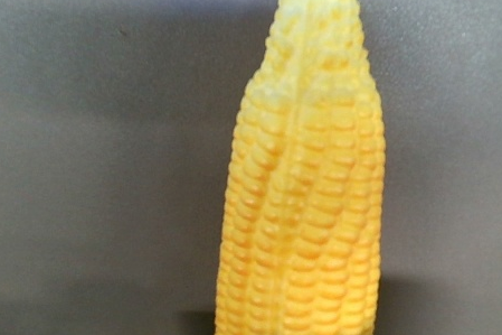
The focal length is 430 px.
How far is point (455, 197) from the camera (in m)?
0.14
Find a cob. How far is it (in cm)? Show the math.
Location: (299, 271)
Endpoints: (226, 197), (380, 207)
Size in the image = √((380 − 226)² + (207 − 197)²) = 154 px
Real size ≈ 4.1 cm
Depth = focal length × real size / size in the image = 430 × 4.1 / 154 = 11.4 cm
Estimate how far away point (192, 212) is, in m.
0.15
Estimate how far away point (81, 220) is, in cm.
15.4
